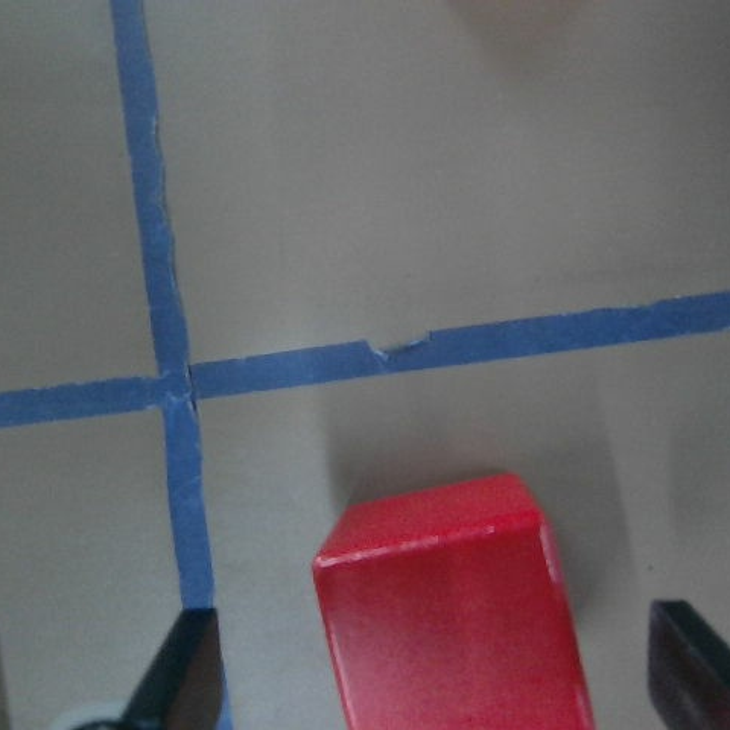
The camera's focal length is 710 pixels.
How much should the hand move in the plane at right angles to the fingers to point right at the red block near (449, 609)? (Unit: millimeters) No need to be exact.
right: 3 mm, up: 11 mm

